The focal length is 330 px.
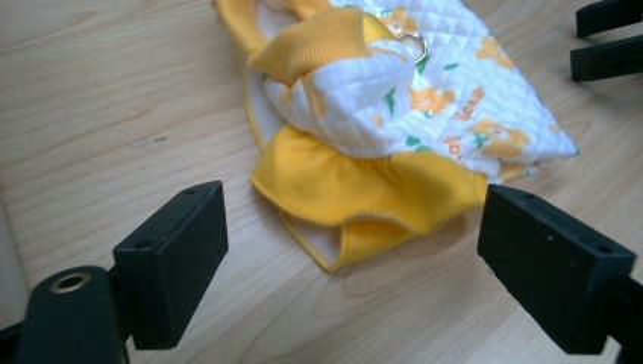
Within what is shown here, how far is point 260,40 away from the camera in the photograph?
161 millimetres

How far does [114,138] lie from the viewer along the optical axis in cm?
15.4

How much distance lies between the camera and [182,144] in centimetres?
15.8

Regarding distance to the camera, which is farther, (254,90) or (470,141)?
(254,90)

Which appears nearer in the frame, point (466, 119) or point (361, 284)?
point (361, 284)

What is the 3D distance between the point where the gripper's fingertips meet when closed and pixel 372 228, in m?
0.025

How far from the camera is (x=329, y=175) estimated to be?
13.9 cm

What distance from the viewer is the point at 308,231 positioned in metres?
0.142

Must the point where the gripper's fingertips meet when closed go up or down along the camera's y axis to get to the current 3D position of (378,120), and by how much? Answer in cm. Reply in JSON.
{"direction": "up", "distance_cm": 3.1}

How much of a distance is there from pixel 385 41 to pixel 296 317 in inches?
5.28

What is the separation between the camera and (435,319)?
0.432ft

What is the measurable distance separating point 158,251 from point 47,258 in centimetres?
9.4

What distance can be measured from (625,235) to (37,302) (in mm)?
233

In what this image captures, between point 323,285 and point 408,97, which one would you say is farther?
point 408,97

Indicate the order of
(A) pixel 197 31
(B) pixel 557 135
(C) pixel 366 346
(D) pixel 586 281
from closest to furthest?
(D) pixel 586 281
(C) pixel 366 346
(B) pixel 557 135
(A) pixel 197 31

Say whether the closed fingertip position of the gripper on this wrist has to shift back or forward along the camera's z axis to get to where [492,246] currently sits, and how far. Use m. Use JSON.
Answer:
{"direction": "back", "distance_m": 0.022}

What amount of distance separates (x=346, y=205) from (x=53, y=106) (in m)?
0.150

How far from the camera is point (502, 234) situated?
0.086 m

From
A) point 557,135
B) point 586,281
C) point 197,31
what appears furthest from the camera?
point 197,31

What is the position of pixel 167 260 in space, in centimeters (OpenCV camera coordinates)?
(-3.0, 1.6, 6.5)

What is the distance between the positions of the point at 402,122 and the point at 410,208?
0.151ft

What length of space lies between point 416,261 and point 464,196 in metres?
0.052

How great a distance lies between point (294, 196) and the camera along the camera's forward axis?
0.436ft

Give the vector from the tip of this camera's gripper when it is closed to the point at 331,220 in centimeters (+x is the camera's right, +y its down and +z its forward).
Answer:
(-0.6, 0.9, 1.8)

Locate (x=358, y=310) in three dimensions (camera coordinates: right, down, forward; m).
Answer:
(0.015, 0.051, 0.129)

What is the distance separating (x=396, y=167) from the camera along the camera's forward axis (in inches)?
5.01

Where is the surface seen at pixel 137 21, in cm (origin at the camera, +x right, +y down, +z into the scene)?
(-11.3, -9.9, 20.1)
